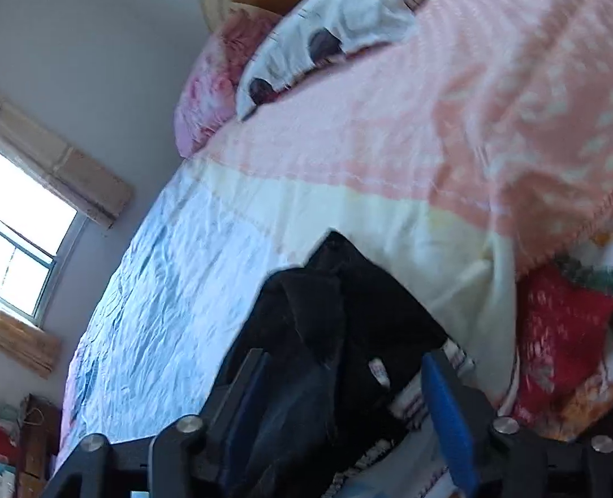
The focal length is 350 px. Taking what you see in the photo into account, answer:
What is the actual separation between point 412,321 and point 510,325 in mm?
40

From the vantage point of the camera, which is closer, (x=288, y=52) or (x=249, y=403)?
(x=249, y=403)

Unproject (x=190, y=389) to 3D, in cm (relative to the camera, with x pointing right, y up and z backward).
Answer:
(-12.7, -14.8, -33.6)

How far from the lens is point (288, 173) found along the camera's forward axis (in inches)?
16.49

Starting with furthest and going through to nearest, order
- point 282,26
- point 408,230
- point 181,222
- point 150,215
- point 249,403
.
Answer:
point 150,215 → point 181,222 → point 282,26 → point 408,230 → point 249,403

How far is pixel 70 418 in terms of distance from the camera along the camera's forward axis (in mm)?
905

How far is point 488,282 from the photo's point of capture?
0.412 feet

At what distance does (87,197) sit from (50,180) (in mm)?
305

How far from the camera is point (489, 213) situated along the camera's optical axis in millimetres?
132

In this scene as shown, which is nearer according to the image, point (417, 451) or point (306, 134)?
point (417, 451)

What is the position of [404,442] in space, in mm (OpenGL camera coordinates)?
(39, -80, -124)

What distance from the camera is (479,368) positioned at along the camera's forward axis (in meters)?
0.122

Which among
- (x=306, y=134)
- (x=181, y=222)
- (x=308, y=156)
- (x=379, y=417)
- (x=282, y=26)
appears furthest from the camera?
(x=181, y=222)

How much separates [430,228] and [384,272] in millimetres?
29

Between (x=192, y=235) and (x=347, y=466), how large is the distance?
1.999ft

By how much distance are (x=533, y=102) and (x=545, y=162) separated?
0.041 meters

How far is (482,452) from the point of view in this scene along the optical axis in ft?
0.203

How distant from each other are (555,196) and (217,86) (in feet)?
3.585

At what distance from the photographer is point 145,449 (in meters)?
0.070

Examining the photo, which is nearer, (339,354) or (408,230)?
(339,354)

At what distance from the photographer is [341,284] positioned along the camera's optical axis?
0.144 metres

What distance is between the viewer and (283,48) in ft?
2.049

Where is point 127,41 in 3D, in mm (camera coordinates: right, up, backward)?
(-1267, 1426, -1852)
